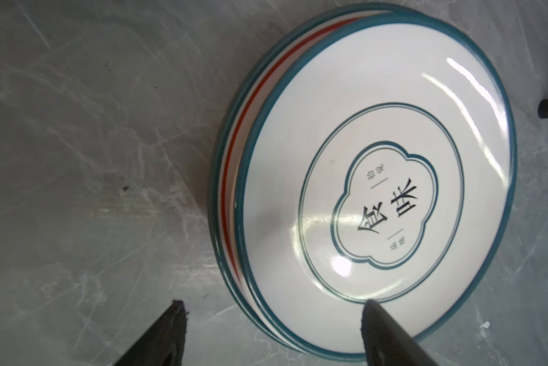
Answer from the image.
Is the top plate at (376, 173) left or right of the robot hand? right
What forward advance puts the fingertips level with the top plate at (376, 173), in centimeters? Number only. 6.2
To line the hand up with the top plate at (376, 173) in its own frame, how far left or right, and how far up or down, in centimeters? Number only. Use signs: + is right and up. [5.8, 2.9]
